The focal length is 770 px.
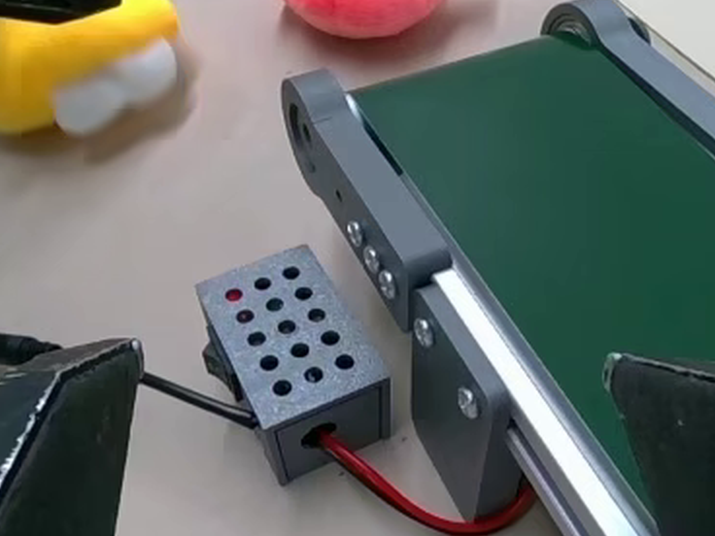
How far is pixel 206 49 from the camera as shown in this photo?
1.280 ft

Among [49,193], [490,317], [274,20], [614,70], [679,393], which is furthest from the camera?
[274,20]

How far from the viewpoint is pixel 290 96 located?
9.97 inches

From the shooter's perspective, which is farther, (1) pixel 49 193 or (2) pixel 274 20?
(2) pixel 274 20

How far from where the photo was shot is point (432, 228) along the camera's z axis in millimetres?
206

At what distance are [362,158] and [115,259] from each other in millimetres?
129

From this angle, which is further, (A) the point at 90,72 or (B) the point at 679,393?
(A) the point at 90,72

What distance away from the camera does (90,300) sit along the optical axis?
29.1cm

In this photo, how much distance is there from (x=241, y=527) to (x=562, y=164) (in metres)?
0.146

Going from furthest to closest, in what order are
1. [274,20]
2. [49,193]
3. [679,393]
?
[274,20] > [49,193] > [679,393]

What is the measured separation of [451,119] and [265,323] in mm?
89

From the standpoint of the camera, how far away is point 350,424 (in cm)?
22.6

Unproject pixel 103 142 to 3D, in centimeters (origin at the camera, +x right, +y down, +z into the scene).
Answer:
(-11.6, -5.7, 34.9)

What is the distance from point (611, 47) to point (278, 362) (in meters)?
0.159

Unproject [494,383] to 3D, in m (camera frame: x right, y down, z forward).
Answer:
(0.032, 0.027, 0.178)

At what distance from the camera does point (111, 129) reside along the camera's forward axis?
13.94 inches

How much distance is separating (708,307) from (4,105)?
27.7cm

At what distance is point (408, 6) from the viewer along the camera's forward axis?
14.18 inches

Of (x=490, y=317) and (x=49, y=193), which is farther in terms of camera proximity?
(x=49, y=193)

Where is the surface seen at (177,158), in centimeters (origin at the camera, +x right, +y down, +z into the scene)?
(-8.0, -4.8, 34.1)

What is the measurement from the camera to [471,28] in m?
0.393

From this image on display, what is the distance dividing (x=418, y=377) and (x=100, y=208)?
173mm

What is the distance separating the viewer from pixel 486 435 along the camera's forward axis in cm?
18.3
